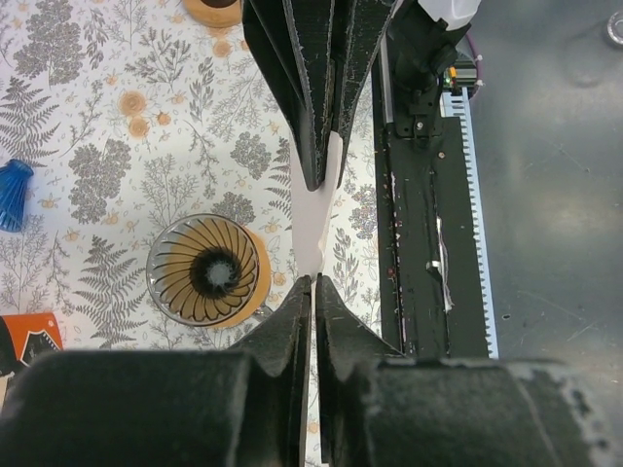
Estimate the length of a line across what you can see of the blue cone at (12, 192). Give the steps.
True span ≈ 9.9 cm
Opposite edges: (4, 229), (19, 161)
Apparent span = √((19 − 4)² + (229 − 161)²) = 70 px
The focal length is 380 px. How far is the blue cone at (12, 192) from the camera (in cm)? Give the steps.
Depth = focal length × true span / apparent span = 380 × 9.9 / 70 = 53.7 cm
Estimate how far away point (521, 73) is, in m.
0.589
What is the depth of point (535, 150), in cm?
56.7
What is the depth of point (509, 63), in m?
0.592
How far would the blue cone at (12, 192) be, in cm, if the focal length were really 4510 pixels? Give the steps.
Depth = focal length × true span / apparent span = 4510 × 9.9 / 70 = 637.8 cm
